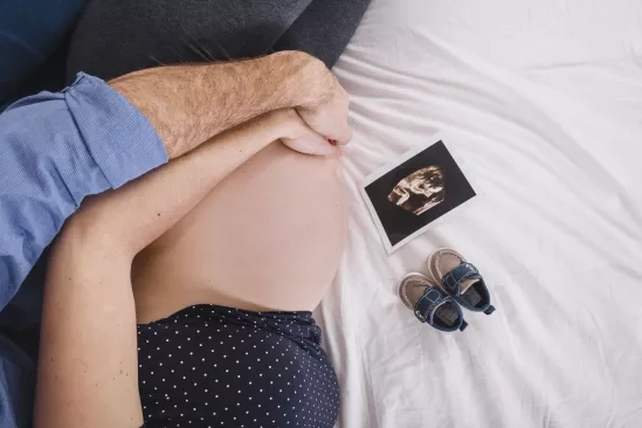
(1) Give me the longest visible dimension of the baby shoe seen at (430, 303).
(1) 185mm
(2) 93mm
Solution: 2
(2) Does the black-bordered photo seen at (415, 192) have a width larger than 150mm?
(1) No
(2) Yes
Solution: 1
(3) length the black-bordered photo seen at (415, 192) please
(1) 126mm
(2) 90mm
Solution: 1
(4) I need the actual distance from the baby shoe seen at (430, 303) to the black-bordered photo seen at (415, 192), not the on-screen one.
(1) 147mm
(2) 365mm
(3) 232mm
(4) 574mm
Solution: 1
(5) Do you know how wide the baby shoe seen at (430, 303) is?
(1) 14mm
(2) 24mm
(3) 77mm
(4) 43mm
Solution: 4
